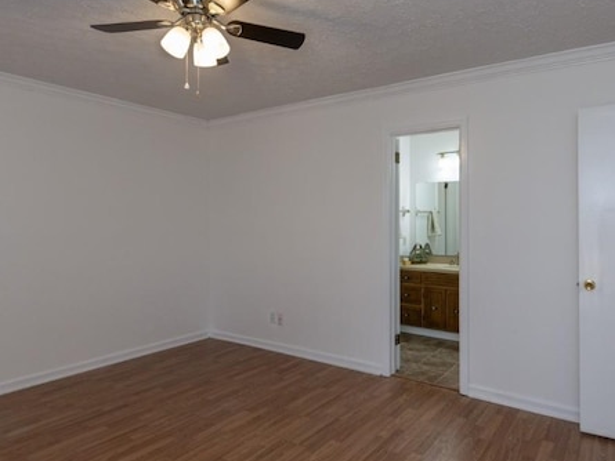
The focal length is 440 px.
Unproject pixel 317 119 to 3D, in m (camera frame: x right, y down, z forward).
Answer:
(0.09, -1.07, 4.25)

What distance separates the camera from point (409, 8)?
236 centimetres

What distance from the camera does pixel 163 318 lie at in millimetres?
4693

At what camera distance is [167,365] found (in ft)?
13.7

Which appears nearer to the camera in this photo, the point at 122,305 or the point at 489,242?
the point at 489,242

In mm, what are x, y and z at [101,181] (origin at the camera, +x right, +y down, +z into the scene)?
(-1918, -458, 4140)

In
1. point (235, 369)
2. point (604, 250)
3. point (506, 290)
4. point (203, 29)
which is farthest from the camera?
point (235, 369)

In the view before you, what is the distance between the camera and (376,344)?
3914mm

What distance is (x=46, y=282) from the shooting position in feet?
12.4

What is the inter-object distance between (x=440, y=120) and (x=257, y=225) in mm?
2180

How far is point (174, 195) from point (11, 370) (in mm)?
2150

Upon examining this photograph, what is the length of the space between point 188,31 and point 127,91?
206 centimetres

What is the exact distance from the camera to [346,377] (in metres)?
3.85

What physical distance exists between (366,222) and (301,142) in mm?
1073

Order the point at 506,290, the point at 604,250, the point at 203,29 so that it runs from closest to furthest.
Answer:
the point at 203,29
the point at 604,250
the point at 506,290

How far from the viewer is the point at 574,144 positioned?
9.80 ft

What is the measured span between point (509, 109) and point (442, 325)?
8.39 feet

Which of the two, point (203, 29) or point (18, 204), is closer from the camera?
point (203, 29)

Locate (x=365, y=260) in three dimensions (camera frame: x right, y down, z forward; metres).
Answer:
(0.52, 0.26, 3.97)

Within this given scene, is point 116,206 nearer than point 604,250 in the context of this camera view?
No

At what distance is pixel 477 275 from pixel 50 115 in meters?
3.74

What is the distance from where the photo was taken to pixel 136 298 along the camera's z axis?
443 centimetres

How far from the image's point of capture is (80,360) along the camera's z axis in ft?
13.1
